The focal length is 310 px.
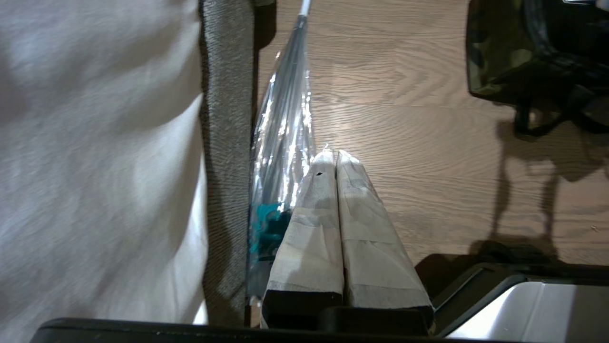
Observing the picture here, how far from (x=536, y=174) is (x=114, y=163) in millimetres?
687

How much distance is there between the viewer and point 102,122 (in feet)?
0.520

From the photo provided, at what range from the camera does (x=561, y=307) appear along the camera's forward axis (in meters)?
0.336

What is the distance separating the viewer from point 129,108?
175 millimetres

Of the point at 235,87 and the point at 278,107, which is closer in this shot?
the point at 235,87

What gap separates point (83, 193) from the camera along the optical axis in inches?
5.68

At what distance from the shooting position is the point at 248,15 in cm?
43.7

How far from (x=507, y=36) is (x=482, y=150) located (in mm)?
200

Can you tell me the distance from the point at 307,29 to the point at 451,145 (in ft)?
1.152

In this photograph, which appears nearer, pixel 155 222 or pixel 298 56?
pixel 155 222

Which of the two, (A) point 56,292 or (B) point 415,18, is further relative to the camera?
(B) point 415,18

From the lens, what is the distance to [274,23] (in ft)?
1.951

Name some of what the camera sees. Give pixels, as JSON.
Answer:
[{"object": "clear umbrella", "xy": [286, 119]}]

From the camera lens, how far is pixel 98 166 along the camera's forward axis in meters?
0.155

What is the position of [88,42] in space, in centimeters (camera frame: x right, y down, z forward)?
(-9.8, -6.1, 14.1)

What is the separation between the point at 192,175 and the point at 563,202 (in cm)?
67.6

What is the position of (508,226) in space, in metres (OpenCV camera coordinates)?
(0.388, 0.095, 0.584)

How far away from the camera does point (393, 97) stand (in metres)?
0.590
